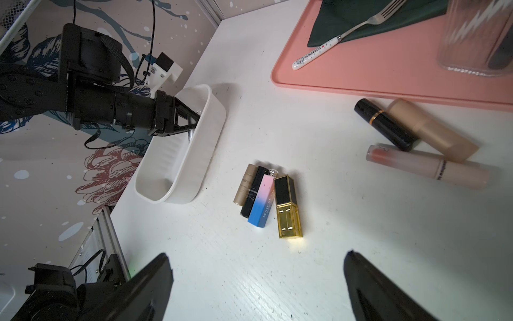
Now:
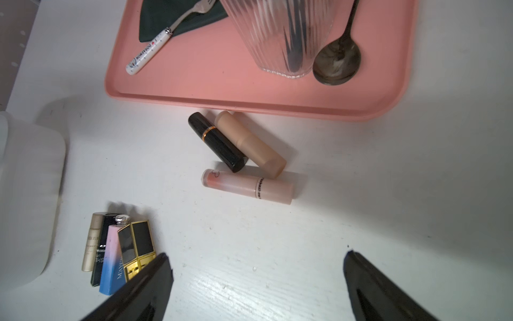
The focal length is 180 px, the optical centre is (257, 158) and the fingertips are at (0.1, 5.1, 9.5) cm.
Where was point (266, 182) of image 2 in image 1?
[451, 164]
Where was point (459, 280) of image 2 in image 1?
out of view
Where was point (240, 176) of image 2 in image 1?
[417, 154]
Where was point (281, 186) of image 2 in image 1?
[473, 170]
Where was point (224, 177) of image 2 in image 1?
[396, 153]
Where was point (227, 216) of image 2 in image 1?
[385, 191]
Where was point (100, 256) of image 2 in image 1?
[252, 195]
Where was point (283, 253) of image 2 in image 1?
[462, 239]
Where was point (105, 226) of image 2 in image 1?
[259, 175]
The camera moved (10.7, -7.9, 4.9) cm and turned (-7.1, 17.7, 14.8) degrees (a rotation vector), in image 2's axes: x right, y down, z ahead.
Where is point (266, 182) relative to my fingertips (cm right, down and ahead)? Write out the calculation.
In image 1: (451, 164)
Lens distortion: small
Without the rotation = (451, 164) rotated by (7.1, -17.7, -14.8) degrees = (355, 109)
Parallax in x = 355 − 266 = 89 px
Pixels from centre = 355 − 257 = 98 px
Depth = (focal length × move right − pixels from centre × move ahead) ÷ parallax = (180 × 10.7 − 98 × 4.9) ÷ 89 = (1926 − 480.2) ÷ 89 = 1445.8 ÷ 89 = 16.2 cm
Right of the camera ≈ 0.8 cm
Down from the camera ≈ 2.0 cm
Offset = (right, down, depth) − fingertips = (0.8, 2.0, 16.2) − (0.1, 5.1, 9.5) = (0.7, -3.1, 6.7) cm
Is that point where the fingertips would close? no
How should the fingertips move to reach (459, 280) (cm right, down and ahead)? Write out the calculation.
In image 1: out of view, so can't triangulate
Depth by eye ≈ 12.3 cm
Right of the camera ≈ 13.8 cm
Down from the camera ≈ 7.8 cm
Offset = (right, down, depth) − fingertips = (13.8, 7.8, 12.3) − (0.1, 5.1, 9.5) = (13.7, 2.7, 2.8) cm
Is that point where the fingertips would close? no
